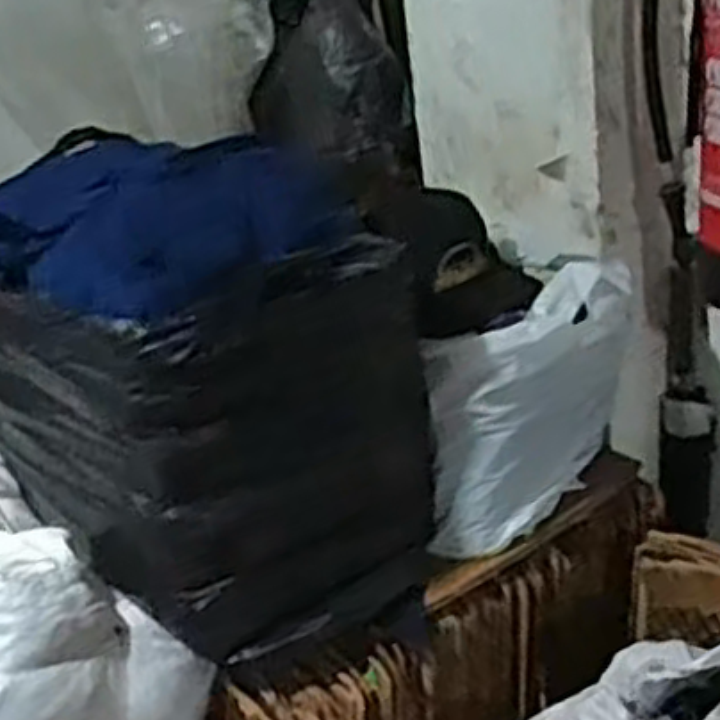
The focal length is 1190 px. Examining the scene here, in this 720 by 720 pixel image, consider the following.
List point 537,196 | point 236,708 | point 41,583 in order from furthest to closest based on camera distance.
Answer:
point 537,196 > point 236,708 > point 41,583

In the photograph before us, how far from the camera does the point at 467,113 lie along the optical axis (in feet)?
5.33

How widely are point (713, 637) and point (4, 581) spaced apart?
0.78 meters

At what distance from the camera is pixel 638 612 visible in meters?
1.44

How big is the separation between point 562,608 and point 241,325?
1.889ft

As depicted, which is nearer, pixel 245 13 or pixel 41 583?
pixel 41 583

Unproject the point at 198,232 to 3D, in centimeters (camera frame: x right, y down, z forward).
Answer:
(-15.7, -12.3, 119.6)

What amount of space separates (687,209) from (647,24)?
0.23 m

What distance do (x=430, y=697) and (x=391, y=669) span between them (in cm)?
6.7

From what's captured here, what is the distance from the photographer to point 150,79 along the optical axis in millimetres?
1687

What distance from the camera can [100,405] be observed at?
3.879 ft

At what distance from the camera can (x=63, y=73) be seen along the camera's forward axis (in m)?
1.64

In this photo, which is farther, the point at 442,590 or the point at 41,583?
the point at 442,590

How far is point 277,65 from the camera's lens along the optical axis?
1766mm

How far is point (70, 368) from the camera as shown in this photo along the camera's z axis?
1.20 metres

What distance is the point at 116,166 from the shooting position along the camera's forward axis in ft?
4.36

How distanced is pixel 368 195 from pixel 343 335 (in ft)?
1.57

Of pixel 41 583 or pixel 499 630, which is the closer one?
pixel 41 583

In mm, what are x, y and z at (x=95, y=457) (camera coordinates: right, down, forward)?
(-270, 101, 1234)

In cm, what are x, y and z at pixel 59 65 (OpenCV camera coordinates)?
(-39.3, -38.4, 164.0)

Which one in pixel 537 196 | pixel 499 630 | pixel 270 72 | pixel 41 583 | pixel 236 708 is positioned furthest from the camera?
pixel 270 72

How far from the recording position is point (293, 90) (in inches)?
68.97

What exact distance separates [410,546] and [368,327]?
0.827 ft
